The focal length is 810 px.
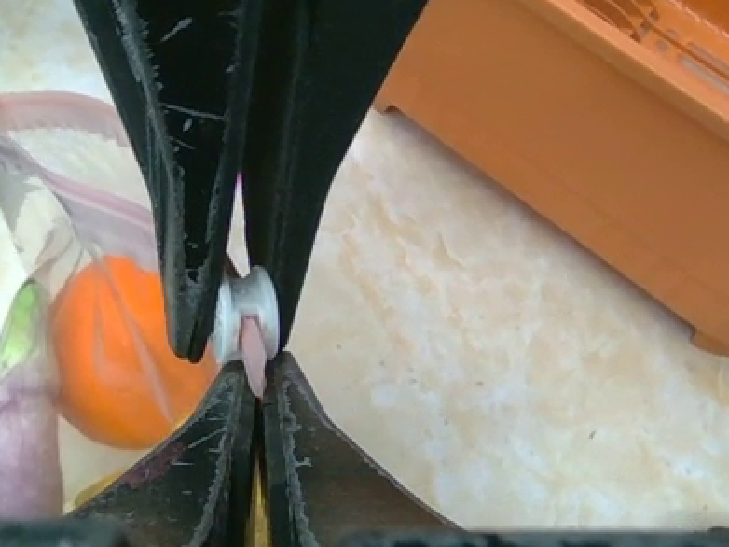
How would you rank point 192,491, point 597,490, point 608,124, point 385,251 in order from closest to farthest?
point 192,491 → point 608,124 → point 597,490 → point 385,251

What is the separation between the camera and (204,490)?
84 mm

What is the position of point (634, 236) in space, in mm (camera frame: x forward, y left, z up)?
(461, -147, 21)

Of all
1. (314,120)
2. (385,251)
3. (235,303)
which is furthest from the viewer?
(385,251)

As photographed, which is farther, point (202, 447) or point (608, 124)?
point (608, 124)

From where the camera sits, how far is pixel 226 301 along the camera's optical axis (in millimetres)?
128

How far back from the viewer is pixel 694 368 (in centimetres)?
50.3

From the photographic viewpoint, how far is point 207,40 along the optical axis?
9.3cm

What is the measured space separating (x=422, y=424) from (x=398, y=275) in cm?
9.1

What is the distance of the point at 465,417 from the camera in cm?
45.3

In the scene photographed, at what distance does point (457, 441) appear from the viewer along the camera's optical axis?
1.461 ft

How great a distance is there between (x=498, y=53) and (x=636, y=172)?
0.093m

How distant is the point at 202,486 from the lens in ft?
0.280

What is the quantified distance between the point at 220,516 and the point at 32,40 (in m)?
0.504

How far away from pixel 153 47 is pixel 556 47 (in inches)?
13.17

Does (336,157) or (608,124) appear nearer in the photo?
(336,157)

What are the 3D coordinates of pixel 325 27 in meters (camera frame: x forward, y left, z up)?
(0.097, 0.005, 0.030)

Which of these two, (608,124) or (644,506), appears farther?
(644,506)

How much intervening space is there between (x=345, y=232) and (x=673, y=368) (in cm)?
21.1

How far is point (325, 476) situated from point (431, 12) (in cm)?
38.3

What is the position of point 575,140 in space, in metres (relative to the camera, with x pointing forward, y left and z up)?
(0.435, -0.109, 0.070)

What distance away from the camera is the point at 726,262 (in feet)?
1.418

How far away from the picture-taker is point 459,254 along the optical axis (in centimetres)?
50.2
